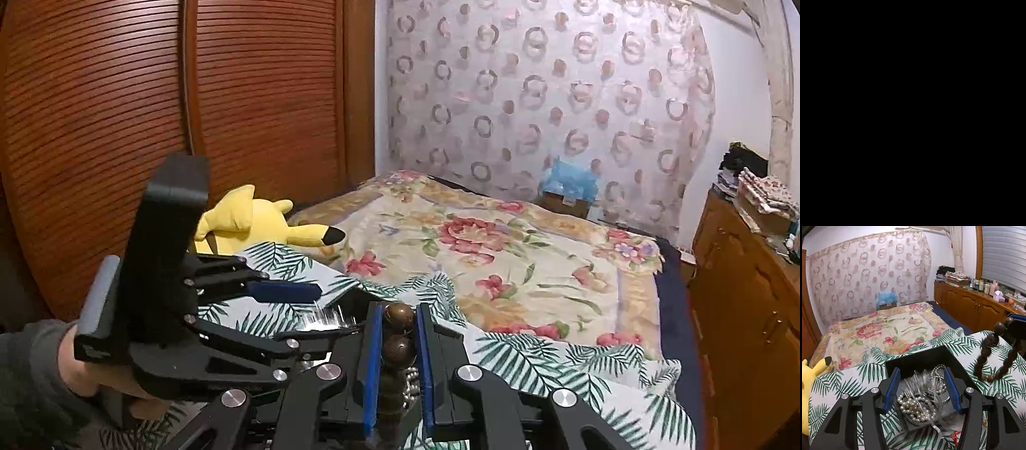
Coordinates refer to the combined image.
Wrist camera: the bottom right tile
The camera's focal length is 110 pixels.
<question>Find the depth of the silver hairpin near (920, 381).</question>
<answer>Looks like 7.9 inches.</answer>
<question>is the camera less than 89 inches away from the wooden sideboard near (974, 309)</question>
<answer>Yes</answer>
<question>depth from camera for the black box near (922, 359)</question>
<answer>About 8.2 inches.</answer>
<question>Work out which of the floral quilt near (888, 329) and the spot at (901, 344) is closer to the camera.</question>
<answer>That would be the spot at (901, 344).</answer>
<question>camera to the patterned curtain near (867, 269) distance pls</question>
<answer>55.6 inches, roughly.</answer>
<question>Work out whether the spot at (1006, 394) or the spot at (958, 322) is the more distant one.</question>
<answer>The spot at (958, 322), I'd say.</answer>
